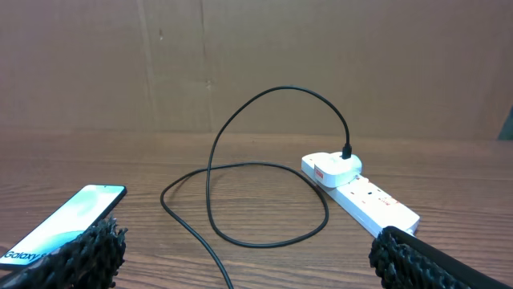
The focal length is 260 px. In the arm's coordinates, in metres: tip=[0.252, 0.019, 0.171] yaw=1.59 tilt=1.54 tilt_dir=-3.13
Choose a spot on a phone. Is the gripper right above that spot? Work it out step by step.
Phone: at (90, 205)
Spot straight below the gripper: below the image
Gap right in the image ≈ -0.250 m
Gap up in the image ≈ 0.236 m
Image right, in the arm's axes = (cos(yaw), sin(yaw)) = (cos(1.59), sin(1.59)) = (-0.019, 1.000)
Image up, in the arm's axes = (-sin(yaw), cos(yaw)) = (-1.000, -0.019)
Move = gap right × image right + gap up × image up = -0.250 × (-0.019, 1.000) + 0.236 × (-1.000, -0.019) = (-0.231, -0.254) m
New position = tip + move = (0.252, 0.019) + (-0.231, -0.254) = (0.021, -0.235) m
Distance to move = √((-0.231)² + (-0.254)²) = 0.343 m
Lined up (within 0.02 m)? 0.343 ≥ 0.02, so no
